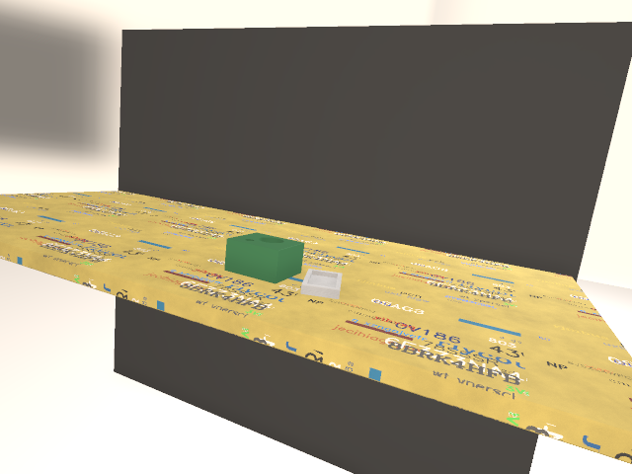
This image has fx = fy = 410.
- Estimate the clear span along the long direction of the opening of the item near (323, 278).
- 3.2 in.
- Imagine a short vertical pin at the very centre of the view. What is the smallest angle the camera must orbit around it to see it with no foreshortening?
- 11 degrees.
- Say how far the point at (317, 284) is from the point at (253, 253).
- 4.6 in.
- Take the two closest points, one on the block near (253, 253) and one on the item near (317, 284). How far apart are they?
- 0.8 in.
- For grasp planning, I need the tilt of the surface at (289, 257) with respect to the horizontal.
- 90 degrees.
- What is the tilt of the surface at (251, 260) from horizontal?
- 90 degrees.
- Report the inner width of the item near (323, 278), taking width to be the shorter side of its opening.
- 1.7 in.
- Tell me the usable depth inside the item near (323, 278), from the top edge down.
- 0.3 in.
